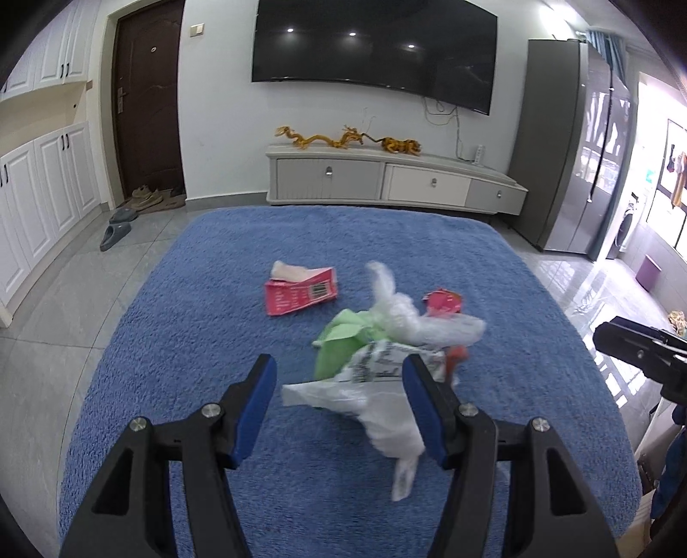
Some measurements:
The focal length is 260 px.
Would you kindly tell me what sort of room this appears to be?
A living room

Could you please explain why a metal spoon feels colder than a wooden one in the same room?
Metal conducts heat away from your hand faster than wood does.

Let me know the depth of the surface at [406, 337]. (in inches) No need to be exact.
7 inches.

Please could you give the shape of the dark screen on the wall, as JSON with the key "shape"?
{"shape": "rectangular"}

For the blue rug at [215, 322] and the surface at [350, 388], whose distance to the camera is larger?
The blue rug at [215, 322].

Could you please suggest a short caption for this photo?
Robot gripper facing household litter

